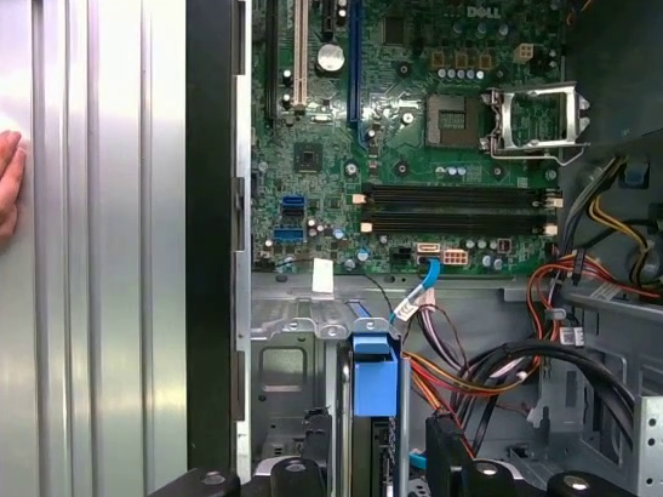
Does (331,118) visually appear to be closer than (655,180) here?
Yes

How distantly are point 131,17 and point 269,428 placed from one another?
340 millimetres

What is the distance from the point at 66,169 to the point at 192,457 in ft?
0.884

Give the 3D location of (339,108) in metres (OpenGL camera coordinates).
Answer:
(0.007, 0.106, -0.366)

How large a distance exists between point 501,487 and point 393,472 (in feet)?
0.479

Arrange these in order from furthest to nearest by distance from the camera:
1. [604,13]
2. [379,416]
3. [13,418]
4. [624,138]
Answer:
[13,418] → [604,13] → [624,138] → [379,416]

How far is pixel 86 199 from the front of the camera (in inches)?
14.80

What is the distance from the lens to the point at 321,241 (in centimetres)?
36.5

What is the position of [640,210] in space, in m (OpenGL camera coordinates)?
(0.258, 0.032, -0.392)

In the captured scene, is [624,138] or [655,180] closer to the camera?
[624,138]

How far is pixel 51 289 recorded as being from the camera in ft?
1.231

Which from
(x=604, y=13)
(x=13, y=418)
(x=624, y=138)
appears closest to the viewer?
(x=624, y=138)

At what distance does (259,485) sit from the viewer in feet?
0.350

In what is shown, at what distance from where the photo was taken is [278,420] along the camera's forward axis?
383 mm

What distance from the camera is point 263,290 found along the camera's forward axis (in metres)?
0.368

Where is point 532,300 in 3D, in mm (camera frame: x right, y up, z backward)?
(162, -42, -381)

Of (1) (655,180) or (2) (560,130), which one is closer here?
(2) (560,130)

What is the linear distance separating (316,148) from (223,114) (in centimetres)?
16.4

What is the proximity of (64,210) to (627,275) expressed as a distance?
457 millimetres

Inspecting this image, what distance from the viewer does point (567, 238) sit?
37.0cm

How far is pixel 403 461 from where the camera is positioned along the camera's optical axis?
23.0 centimetres

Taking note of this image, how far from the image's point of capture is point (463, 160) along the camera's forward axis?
37.2 centimetres

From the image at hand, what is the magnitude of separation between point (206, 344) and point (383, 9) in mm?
291
